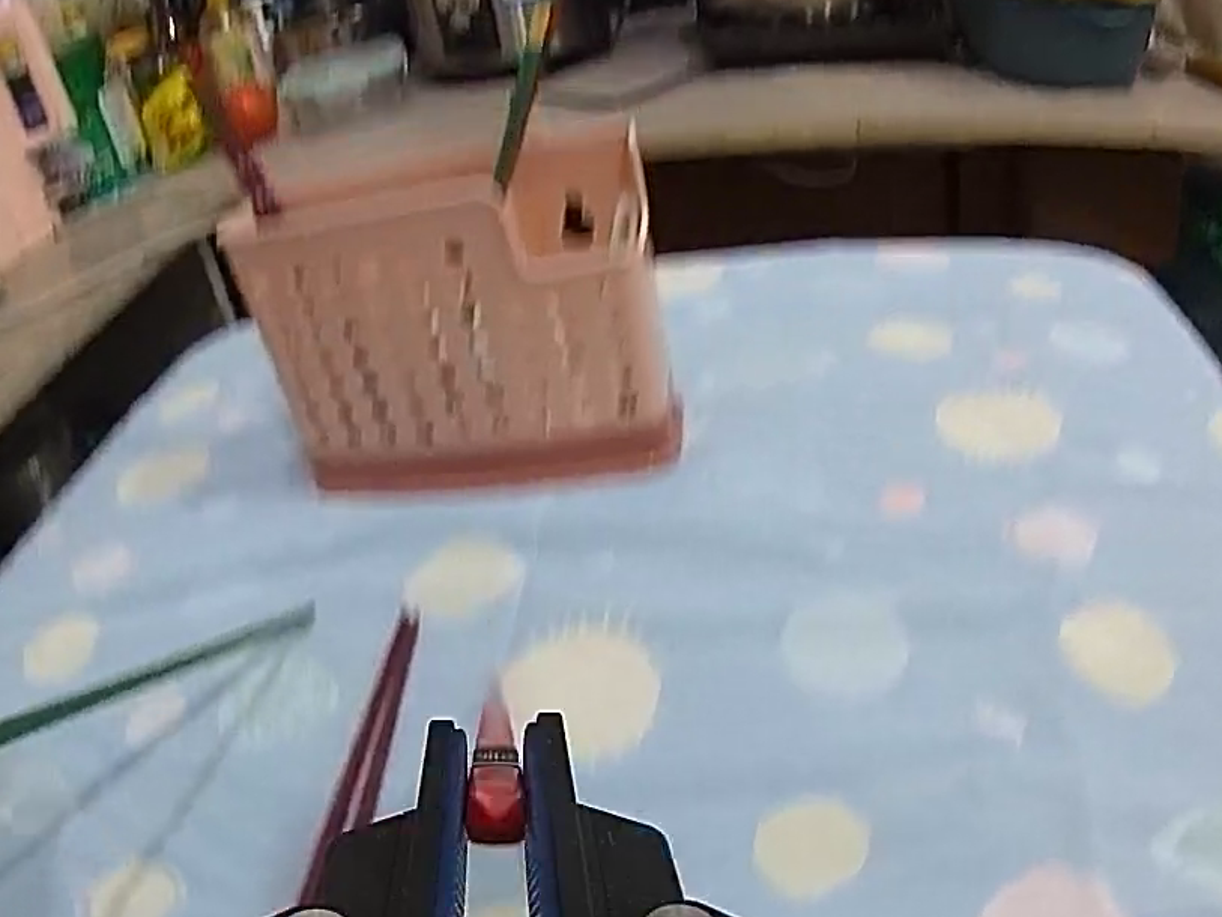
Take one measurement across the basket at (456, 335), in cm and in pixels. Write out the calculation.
Actual size ≈ 15.9 cm
Edges: (422, 155), (476, 486)
Size in pixels = √((476 - 422)² + (486 - 155)²) = 335 px
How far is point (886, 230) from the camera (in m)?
0.84
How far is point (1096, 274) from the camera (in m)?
0.48
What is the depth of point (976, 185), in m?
0.80
